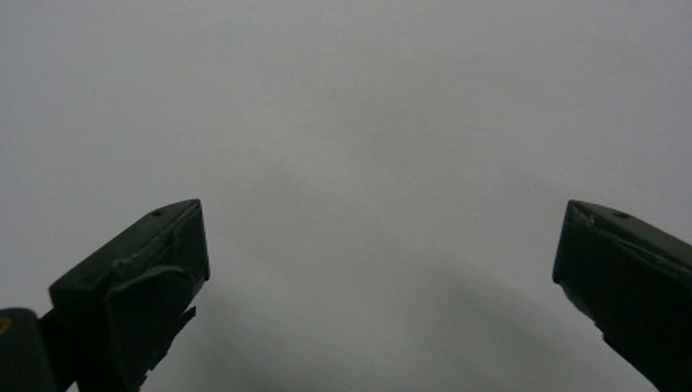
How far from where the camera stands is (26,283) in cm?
15.0

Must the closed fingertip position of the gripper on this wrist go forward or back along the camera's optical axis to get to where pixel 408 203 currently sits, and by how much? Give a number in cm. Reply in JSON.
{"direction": "forward", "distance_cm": 3.5}

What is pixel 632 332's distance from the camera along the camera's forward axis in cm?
6.8

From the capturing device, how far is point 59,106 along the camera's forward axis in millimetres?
184

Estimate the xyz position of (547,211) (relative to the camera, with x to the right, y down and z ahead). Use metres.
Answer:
(0.080, 0.006, 0.140)

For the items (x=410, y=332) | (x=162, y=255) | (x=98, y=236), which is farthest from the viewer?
(x=98, y=236)

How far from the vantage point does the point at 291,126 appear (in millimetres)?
166

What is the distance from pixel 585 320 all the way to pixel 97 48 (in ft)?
0.879

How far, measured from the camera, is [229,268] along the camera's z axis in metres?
0.145

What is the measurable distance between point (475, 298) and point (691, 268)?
0.076 meters

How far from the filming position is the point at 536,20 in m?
0.174

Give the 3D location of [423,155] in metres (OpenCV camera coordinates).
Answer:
(0.034, -0.017, 0.154)

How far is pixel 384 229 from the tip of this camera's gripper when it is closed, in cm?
3.3

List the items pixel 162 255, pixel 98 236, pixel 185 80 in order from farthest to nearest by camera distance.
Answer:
pixel 185 80
pixel 98 236
pixel 162 255

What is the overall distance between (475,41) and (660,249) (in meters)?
0.139

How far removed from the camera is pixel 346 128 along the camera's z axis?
0.163 metres

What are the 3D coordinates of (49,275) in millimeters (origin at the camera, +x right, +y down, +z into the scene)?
(-126, 34, 150)

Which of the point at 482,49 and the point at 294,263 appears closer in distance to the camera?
the point at 294,263

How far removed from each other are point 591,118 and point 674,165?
0.115 ft

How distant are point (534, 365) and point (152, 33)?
241 mm

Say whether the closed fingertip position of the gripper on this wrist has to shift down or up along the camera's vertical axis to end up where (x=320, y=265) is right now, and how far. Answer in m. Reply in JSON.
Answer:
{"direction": "down", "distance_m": 0.021}

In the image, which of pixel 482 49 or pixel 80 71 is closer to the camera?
pixel 482 49

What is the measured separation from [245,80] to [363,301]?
0.398ft

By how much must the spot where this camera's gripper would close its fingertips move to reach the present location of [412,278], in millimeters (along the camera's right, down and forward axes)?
(17, 25, 24)

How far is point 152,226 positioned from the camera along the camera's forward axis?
7.3cm

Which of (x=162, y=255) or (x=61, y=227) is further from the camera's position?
(x=61, y=227)

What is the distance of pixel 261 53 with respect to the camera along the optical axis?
184mm
